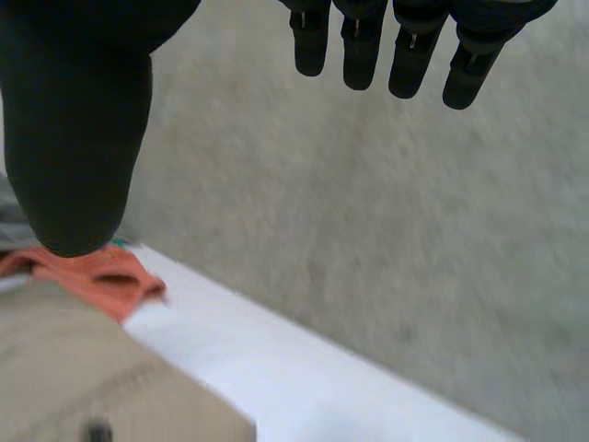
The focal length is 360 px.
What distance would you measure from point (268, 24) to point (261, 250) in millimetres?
450

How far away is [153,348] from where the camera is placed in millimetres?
447

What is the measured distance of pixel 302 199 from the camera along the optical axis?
67.5 centimetres

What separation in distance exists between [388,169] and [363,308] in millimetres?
239

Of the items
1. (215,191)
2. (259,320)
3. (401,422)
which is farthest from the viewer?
(215,191)

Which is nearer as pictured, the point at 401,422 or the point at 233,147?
the point at 401,422

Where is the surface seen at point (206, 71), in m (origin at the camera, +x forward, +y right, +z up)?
(0.788, -0.185, 0.320)

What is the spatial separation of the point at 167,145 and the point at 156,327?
0.474 m

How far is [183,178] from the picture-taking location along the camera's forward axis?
31.89 inches

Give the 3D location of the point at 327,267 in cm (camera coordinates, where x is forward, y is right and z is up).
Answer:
(65.0, 6.4, -8.8)

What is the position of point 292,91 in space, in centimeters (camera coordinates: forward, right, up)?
(69.0, 0.2, 24.1)

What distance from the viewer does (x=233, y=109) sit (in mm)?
752

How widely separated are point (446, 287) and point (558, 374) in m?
0.177

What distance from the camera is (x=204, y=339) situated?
50.9 cm

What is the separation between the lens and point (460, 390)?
546mm

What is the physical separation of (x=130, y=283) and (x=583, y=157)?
26.45 inches

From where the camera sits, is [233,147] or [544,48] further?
[233,147]

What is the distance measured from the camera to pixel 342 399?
1.544 feet

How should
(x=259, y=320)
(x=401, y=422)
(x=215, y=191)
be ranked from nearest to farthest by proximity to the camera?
(x=401, y=422) < (x=259, y=320) < (x=215, y=191)

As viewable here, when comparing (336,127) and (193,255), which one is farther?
(193,255)

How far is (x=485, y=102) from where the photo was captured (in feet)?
1.774

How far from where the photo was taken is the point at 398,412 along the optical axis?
0.479 metres

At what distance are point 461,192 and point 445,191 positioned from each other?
2.3 cm
